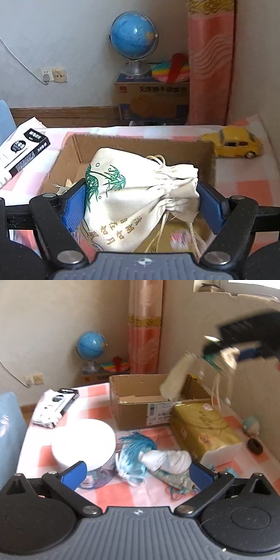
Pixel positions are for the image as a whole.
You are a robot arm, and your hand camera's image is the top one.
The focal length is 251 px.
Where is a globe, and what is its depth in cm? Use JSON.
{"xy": [133, 35], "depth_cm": 97.6}
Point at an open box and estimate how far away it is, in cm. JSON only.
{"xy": [140, 145], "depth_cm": 38.3}
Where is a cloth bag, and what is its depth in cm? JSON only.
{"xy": [143, 199], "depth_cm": 12.3}
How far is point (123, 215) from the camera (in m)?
0.122
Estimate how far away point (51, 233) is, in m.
0.066
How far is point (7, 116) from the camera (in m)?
0.873
